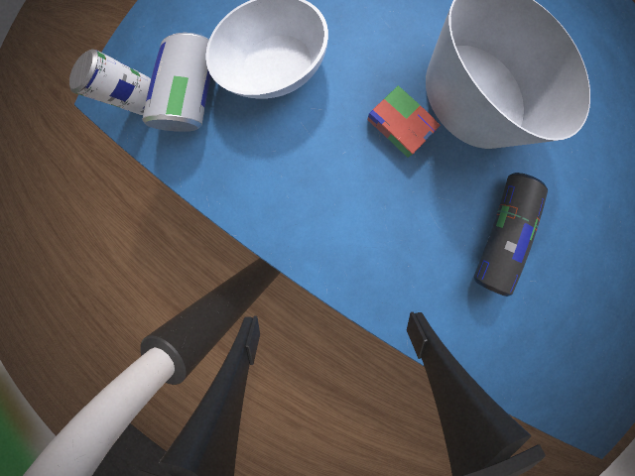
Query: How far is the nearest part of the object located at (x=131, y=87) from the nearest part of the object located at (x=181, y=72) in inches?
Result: 0.7 inches
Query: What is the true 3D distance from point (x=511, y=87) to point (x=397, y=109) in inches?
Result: 6.9 inches
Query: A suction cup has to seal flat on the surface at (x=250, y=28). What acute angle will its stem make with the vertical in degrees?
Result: 66 deg
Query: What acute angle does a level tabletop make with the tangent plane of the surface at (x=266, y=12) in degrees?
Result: 72 deg
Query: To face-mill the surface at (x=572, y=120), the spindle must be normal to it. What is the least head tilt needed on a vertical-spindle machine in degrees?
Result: 86 deg
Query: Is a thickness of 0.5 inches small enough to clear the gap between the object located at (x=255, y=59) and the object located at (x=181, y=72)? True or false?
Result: false
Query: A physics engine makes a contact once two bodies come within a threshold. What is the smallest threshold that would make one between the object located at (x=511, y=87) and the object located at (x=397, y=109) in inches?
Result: 0.5 inches
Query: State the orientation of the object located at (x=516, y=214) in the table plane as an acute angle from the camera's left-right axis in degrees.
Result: 71 deg
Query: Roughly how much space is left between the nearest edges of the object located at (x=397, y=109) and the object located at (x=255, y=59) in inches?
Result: 2.8 inches
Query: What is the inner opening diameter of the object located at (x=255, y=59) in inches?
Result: 4.9 inches
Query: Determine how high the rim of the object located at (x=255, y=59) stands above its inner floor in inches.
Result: 2.2 inches
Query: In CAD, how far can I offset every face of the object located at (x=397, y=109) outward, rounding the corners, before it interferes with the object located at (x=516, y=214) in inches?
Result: 3.9 inches
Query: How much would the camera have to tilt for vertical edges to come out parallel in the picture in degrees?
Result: 80 deg
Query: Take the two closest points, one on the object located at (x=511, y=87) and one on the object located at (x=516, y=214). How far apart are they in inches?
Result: 1.2 inches
